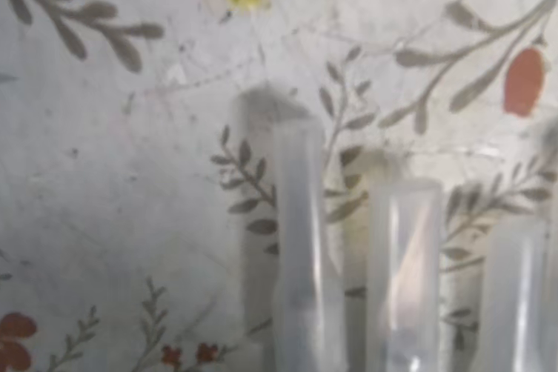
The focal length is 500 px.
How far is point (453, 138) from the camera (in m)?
0.087
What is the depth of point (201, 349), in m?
0.091
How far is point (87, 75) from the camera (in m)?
0.080
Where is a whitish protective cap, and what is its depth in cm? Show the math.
Position in the image: (405, 224)
Opposite edges: (367, 305), (438, 306)
Span in pixels = sqrt((438 - 367)**2 + (306 - 305)**2) = 71 px
Actual span ~ 1.3 cm
Depth = focal length * actual span / span in pixels = 500 * 1.3 / 71 = 9.2 cm
